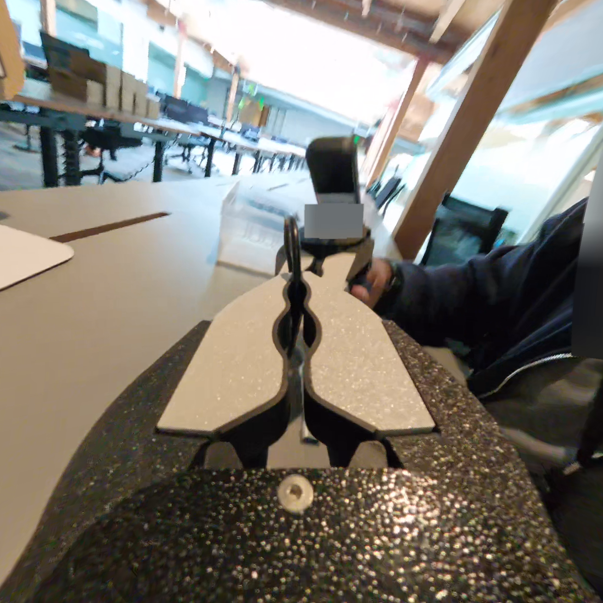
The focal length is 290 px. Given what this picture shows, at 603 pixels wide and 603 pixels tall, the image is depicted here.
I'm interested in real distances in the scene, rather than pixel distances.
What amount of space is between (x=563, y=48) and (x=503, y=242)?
236.9cm

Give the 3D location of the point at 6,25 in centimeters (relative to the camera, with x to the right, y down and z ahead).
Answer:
(-32.1, -30.0, 30.6)

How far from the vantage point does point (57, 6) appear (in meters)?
4.735

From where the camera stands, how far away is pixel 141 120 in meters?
2.080

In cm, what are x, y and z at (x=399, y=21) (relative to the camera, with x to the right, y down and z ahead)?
(157.6, -454.6, 464.1)

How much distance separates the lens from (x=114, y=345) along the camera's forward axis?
10.31 inches

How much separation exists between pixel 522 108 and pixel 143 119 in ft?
15.392

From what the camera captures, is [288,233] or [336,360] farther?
[288,233]

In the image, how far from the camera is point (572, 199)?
8.529 feet

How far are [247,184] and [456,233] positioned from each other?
0.919m

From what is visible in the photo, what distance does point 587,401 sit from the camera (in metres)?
0.268

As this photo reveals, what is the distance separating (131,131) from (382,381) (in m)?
2.716

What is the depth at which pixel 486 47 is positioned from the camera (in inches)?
55.26

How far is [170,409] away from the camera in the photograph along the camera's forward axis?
0.067 meters

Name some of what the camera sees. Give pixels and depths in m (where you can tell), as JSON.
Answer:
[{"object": "thin black cable", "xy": [292, 251]}, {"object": "dark sleeve", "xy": [481, 299], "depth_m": 0.432}, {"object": "pale mat", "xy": [6, 265], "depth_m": 0.298}]

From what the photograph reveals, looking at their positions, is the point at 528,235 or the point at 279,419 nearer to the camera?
the point at 279,419

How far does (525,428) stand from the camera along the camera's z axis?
12.07 inches

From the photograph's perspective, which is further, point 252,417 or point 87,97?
point 87,97
